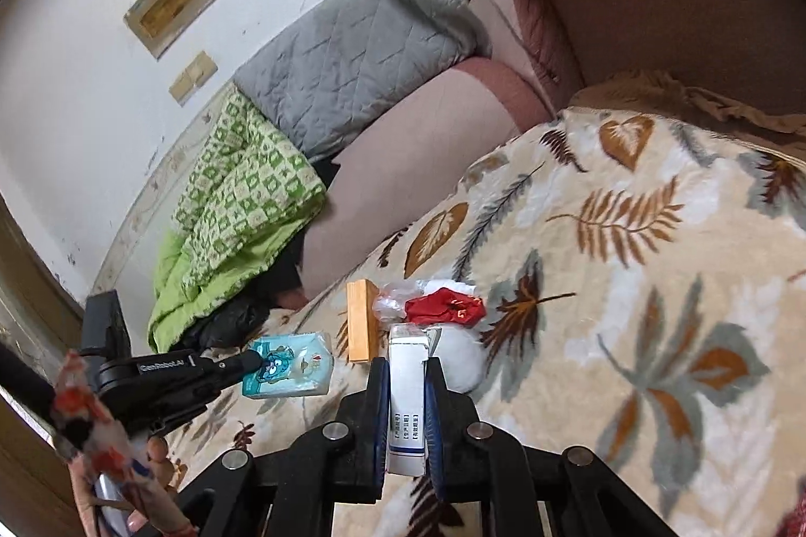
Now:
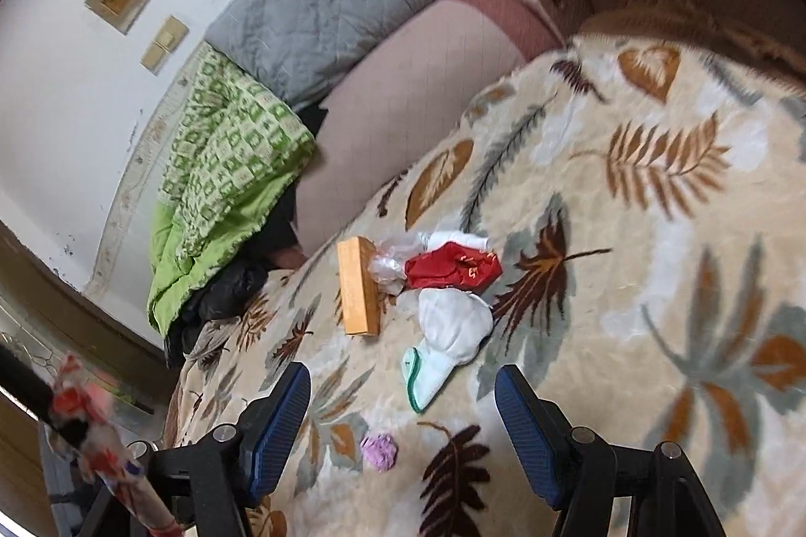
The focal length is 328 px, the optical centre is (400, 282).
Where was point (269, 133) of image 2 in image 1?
[286, 180]
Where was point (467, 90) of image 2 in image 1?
[467, 157]
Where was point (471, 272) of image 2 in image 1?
[460, 313]
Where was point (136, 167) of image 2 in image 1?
[151, 191]
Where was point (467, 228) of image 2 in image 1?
[458, 278]
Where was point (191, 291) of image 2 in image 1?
[195, 318]
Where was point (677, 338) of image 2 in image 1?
[626, 357]
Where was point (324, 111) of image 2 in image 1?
[337, 166]
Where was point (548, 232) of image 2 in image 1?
[525, 281]
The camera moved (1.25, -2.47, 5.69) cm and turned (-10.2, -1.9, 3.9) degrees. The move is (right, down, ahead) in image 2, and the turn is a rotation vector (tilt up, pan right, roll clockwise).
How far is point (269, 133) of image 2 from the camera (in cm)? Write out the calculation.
Same point in image 1: (286, 180)
Lens distortion: too large to triangulate
Estimated depth ≈ 53.4 cm
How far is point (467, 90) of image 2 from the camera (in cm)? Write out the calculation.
Same point in image 1: (467, 157)
Lens distortion: too large to triangulate
Estimated depth ≈ 52.6 cm
